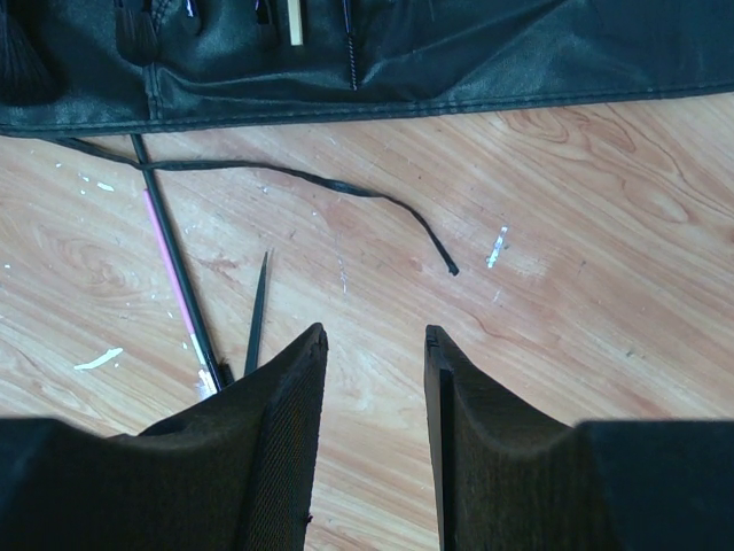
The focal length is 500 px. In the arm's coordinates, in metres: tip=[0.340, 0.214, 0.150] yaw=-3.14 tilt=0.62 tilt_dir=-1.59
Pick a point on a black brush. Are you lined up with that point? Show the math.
Black brush: pixel (21, 83)
Spot straight below the gripper: (384, 247)
Gap right in the image: about -0.178 m
Gap up in the image: about 0.086 m
Image right, in the arm's axes = (cos(yaw), sin(yaw)) = (cos(-3.14), sin(-3.14)) = (-1.000, -0.002)
Image up, in the arm's axes = (-sin(yaw), cos(yaw)) = (0.002, -1.000)
Move = gap right * image right + gap up * image up = -0.178 * (-1.000, -0.002) + 0.086 * (0.002, -1.000) = (0.178, -0.086) m
Goal = tip + move = (0.340, 0.214) + (0.178, -0.086) = (0.518, 0.128) m
Length of the move = sqrt(0.178^2 + (-0.086)^2) = 0.198 m
Lined up (within 0.02 m)? 0.198 >= 0.02, so no
